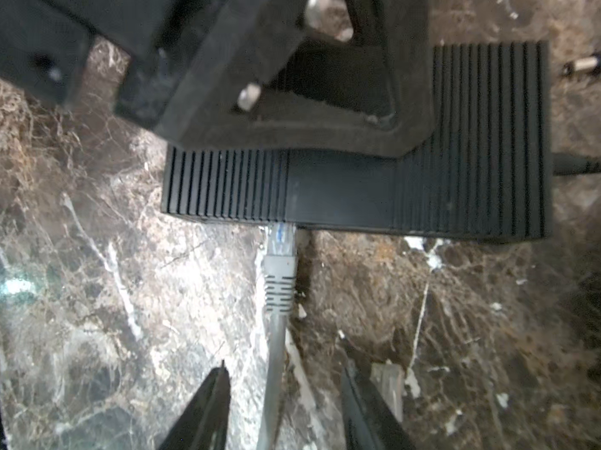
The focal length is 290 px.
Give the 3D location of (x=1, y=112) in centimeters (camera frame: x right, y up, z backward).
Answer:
(-17.3, 6.1, -15.6)

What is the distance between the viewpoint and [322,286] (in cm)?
12.9

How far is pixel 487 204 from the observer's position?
0.10 meters

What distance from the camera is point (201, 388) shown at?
0.08 metres

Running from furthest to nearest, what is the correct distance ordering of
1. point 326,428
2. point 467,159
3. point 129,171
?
point 129,171 → point 326,428 → point 467,159

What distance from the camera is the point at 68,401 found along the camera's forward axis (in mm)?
136

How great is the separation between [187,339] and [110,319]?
42 millimetres

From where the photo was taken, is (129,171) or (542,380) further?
(129,171)

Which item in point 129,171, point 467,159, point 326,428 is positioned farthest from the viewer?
point 129,171

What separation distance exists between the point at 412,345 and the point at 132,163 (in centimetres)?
15.6

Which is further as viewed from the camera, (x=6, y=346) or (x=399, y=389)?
(x=6, y=346)

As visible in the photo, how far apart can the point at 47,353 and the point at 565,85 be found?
0.27 metres

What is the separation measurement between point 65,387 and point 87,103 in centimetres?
13.8

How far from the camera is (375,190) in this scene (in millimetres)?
105

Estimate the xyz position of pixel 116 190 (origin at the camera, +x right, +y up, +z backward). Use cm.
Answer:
(-9.6, 1.7, -14.4)

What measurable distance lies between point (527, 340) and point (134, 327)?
0.17 metres

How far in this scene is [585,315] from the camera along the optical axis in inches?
4.68

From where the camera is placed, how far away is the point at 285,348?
0.419 feet

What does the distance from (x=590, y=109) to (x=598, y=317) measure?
80mm

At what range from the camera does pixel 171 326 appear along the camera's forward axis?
0.439ft

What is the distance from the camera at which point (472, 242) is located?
0.410 ft

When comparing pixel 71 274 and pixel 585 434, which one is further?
pixel 71 274

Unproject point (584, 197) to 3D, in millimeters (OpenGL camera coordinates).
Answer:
(115, 11, -123)
